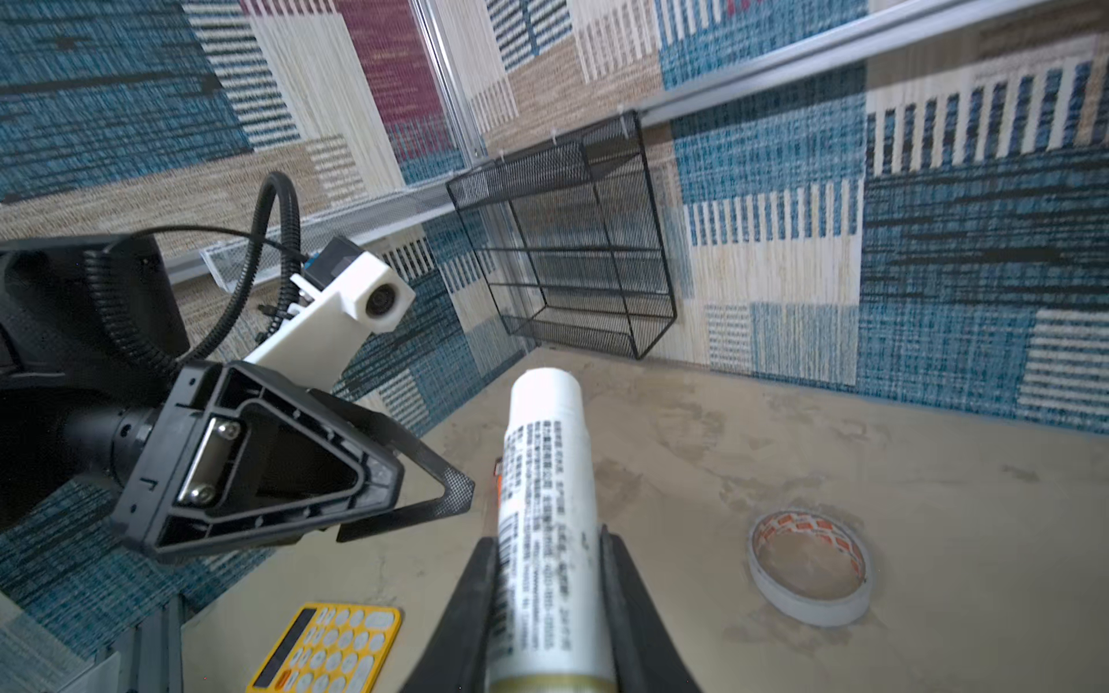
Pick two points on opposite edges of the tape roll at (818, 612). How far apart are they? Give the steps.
Physical span ~ 9.2 cm
Opposite edges: (790, 616), (828, 518)
Span in the image = sqrt((828 - 790)**2 + (616 - 518)**2) = 105 px
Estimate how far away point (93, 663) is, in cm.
50.0
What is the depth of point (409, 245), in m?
0.754
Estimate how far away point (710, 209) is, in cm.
55.7
